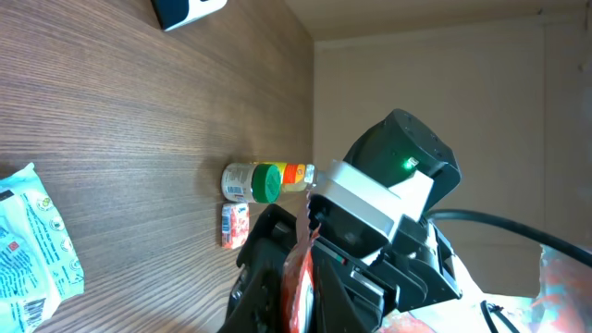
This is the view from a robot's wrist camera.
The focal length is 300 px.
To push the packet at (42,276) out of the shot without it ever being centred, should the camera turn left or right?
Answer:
Right
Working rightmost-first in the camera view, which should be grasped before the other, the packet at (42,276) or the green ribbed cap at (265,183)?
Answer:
The green ribbed cap
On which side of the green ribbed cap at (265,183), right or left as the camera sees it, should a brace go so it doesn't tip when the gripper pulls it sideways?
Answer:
Right
